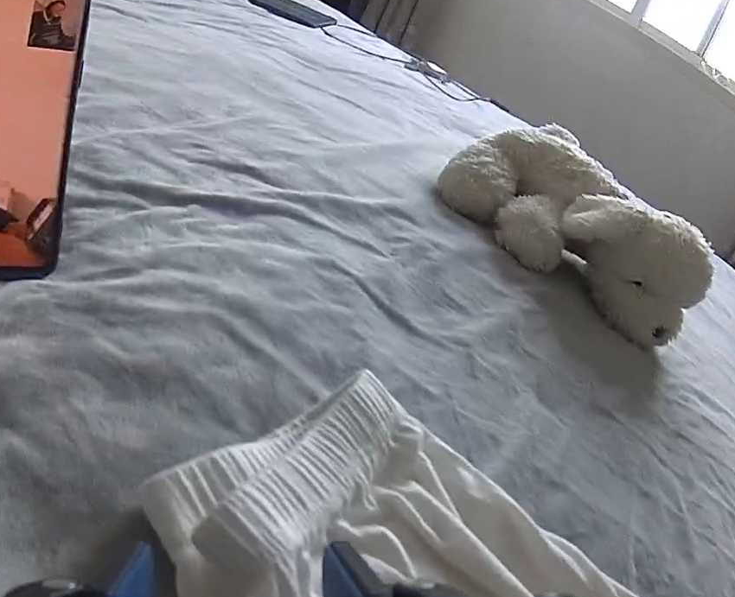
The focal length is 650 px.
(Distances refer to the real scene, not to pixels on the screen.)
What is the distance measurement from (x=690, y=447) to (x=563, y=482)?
0.621ft

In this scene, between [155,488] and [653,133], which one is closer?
[155,488]

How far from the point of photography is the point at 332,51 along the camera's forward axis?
1.135m

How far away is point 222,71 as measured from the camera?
2.239ft

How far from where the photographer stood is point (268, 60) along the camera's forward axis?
83.3 centimetres

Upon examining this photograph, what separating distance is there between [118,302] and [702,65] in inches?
101.96

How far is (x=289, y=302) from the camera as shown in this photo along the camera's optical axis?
0.317 meters

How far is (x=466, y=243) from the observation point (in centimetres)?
51.6

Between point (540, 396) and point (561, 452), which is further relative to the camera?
point (540, 396)

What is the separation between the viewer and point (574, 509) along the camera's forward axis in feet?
0.959

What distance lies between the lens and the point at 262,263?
0.336 m

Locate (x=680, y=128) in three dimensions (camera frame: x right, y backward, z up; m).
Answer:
(1.212, -2.208, 0.676)

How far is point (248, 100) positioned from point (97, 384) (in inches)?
18.08

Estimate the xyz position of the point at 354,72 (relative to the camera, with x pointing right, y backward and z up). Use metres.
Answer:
(-0.010, -1.035, 0.378)

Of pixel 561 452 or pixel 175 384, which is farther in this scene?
pixel 561 452

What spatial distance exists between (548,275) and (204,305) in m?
0.365

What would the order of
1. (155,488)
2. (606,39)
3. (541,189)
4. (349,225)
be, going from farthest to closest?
(606,39)
(541,189)
(349,225)
(155,488)

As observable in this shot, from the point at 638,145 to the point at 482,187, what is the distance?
2.011 m

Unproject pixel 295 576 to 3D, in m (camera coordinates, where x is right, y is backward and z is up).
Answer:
(-0.018, -0.162, -0.074)

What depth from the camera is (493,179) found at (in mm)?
589

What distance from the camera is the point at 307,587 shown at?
16.5 centimetres

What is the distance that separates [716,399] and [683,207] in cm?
198.0

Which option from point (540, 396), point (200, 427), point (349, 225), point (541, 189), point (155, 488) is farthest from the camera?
point (541, 189)
